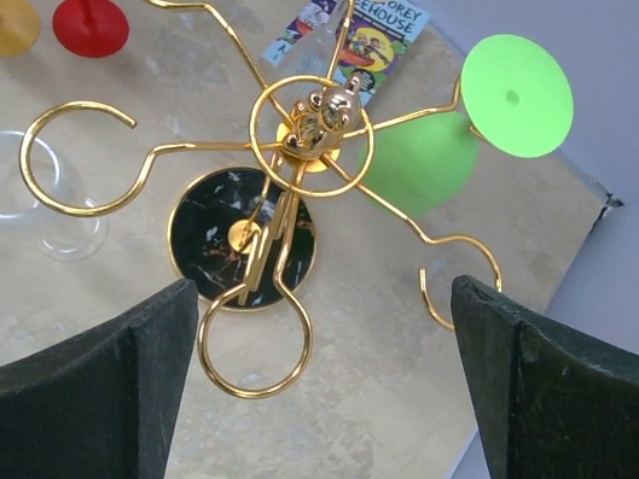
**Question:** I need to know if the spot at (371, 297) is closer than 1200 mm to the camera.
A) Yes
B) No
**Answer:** A

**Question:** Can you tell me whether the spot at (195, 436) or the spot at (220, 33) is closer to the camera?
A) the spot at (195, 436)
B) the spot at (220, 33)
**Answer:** A

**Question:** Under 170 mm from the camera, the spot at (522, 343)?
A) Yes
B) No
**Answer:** A

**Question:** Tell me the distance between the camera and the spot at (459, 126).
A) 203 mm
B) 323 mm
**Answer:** B

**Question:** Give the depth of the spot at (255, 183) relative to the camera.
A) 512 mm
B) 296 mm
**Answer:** A

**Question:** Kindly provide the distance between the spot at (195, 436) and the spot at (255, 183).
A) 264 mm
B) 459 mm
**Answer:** A

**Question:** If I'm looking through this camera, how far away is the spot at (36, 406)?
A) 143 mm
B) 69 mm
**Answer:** B

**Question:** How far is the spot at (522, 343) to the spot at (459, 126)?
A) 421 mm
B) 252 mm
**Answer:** B

